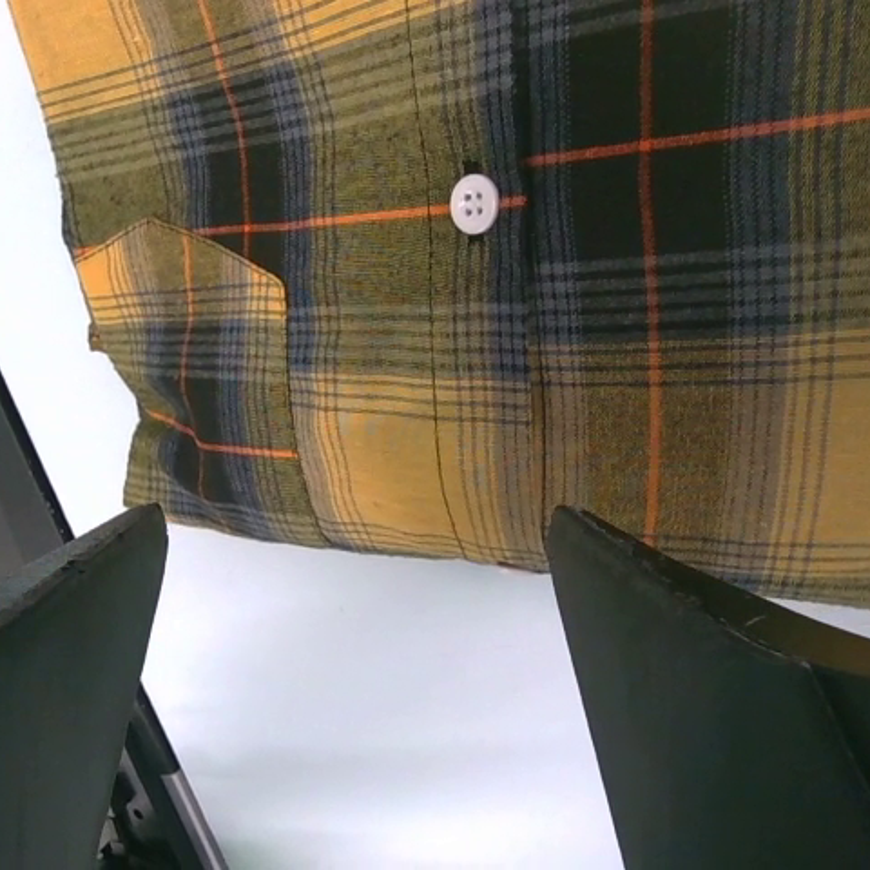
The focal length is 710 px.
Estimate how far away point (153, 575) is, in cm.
14.2
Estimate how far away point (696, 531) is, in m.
0.166
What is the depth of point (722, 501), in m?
0.162
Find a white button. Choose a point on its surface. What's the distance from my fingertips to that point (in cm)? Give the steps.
Where the fingertips would meet: at (356, 520), depth: about 14.9 cm
White button: at (475, 203), depth: about 15.6 cm
Ahead = object depth - fingertip depth = 15.6 - 14.9 = 0.7 cm
Right of the fingertips: about 2.6 cm
Down from the fingertips: about -6.9 cm
Total distance = sqrt(ahead^2 + right^2 + down^2) = sqrt(0.7^2 + 2.6^2 + (-6.9)^2) = 7.4 cm
